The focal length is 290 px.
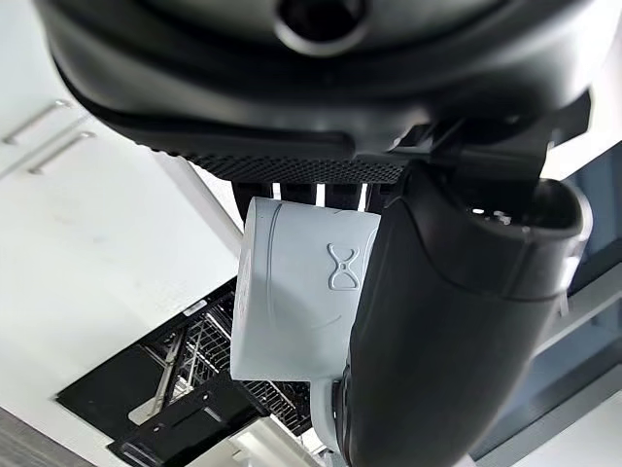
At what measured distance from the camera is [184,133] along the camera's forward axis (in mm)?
56

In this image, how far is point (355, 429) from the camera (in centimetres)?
8.4

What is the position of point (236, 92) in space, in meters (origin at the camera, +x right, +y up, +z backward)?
(-0.014, 0.025, -0.048)

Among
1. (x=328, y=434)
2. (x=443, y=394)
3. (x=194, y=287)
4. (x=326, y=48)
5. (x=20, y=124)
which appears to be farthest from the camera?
(x=194, y=287)

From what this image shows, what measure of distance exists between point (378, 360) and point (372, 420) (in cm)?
1.8

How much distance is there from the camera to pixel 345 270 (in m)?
0.103

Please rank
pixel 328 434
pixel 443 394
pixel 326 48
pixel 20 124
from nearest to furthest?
pixel 326 48
pixel 443 394
pixel 328 434
pixel 20 124

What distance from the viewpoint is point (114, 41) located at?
0.042 meters

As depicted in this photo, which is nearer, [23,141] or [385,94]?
[385,94]

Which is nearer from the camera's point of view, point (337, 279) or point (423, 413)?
point (423, 413)

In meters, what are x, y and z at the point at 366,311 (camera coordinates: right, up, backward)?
(0.011, -0.017, -0.076)

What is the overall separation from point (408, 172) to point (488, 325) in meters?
0.035

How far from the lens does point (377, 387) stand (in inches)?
2.94

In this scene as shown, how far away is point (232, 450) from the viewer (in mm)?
547

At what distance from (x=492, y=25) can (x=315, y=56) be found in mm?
25

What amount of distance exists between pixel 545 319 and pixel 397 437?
0.045 m

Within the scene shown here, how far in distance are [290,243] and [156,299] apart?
0.777m

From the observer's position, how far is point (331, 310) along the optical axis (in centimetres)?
10.2

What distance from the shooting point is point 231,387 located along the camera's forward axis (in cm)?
51.7

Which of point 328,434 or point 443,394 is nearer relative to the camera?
point 443,394

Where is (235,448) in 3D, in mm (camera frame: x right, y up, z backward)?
(-164, -372, -547)

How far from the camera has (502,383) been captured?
6.2 cm

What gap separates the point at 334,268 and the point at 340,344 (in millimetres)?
27
